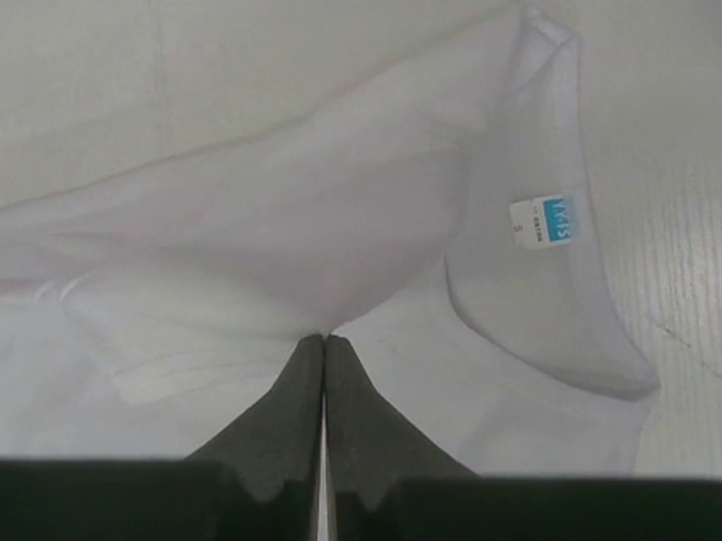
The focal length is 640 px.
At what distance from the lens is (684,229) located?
0.303 m

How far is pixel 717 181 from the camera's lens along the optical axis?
29.8 centimetres

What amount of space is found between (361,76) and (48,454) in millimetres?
341

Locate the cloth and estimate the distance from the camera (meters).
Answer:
(291, 219), 0.366 meters

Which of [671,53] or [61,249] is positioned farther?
[61,249]

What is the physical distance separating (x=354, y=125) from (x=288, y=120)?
0.134ft

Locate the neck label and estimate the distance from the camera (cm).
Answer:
(551,224), 32.3 cm

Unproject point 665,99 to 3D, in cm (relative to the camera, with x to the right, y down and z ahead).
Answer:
(14.0, -7.9, 30.5)

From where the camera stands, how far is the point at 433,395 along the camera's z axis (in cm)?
34.6

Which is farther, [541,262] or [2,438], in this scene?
[2,438]

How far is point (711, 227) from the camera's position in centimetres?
29.9

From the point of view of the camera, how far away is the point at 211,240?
1.283 feet

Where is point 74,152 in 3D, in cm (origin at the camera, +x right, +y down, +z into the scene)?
(-19.6, -8.1, 42.9)

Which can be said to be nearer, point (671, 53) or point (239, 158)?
point (671, 53)

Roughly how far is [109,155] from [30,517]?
0.426 meters

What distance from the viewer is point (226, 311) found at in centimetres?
38.9

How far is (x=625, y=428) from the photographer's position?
314mm

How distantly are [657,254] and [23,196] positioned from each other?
16.06 inches

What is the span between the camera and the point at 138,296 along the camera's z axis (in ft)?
1.342
